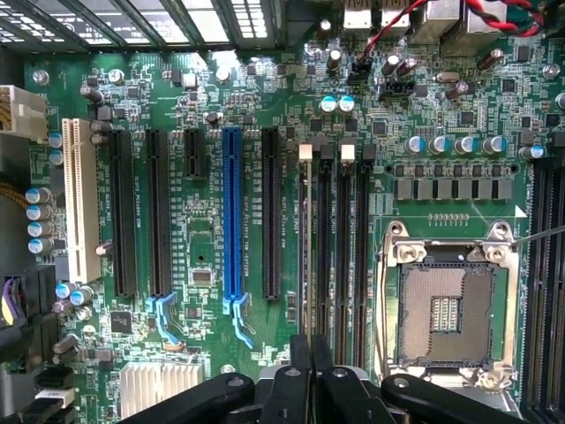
Question: Range to the ram at (306,248)? No need to be exact. Answer in a sentence.
Answer: Measured from the camera, the ram at (306,248) is 19 centimeters away.

Question: In this image, which is closer: point (163,17) or the green motherboard at (204,222)? Answer in a sentence.
Answer: Of the green motherboard at (204,222) and point (163,17), the one nearer the lens is point (163,17).

Question: So how far away from us is point (292,58) in this picture? No need to be exact. Tell me briefly.
Answer: The image puts point (292,58) at a depth of 18 centimeters.

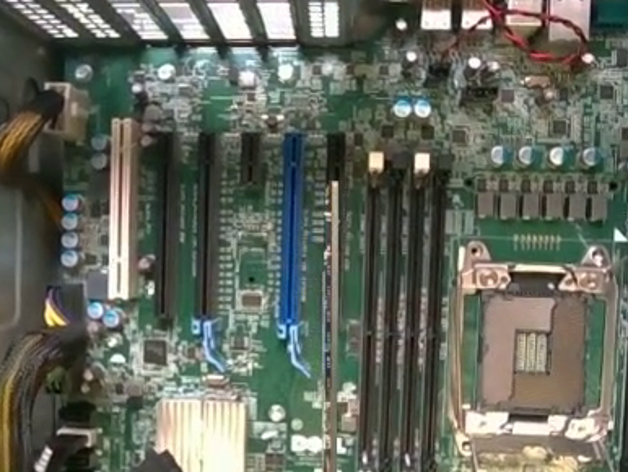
Question: Range to the socket at (532,354)? No need to be exact. Answer in a sentence.
Answer: Measured from the camera, the socket at (532,354) is 31 centimeters away.

Question: So how far away from us is point (288,360) in this picture? No need to be exact. Tell me briefly.
Answer: The image puts point (288,360) at a depth of 31 centimeters.

